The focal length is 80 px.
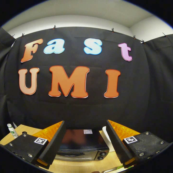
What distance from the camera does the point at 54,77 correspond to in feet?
2.103

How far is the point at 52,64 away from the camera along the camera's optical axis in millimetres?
647

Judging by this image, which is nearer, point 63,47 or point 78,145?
point 78,145

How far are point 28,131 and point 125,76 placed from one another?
1151 mm

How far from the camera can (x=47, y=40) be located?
0.649m

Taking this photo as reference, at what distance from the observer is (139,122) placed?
28.79 inches

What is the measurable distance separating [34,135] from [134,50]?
1.139m

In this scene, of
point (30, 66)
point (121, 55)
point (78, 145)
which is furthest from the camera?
point (121, 55)

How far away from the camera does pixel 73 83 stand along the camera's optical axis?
0.655 m

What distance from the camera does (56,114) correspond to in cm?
65.0

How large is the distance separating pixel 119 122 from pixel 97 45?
0.959 metres

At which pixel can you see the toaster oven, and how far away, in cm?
[83, 144], 25.6 cm

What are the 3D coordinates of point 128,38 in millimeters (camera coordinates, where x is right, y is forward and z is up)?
(569, 758, 766)

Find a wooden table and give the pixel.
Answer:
[72,165]

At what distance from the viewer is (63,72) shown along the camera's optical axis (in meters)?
0.648

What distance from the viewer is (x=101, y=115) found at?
0.687 metres

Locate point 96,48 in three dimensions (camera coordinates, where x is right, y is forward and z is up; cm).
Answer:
(10.2, 69.4, 42.8)

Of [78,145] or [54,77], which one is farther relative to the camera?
[54,77]

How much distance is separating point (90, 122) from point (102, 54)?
762mm

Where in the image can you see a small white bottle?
[12, 130]
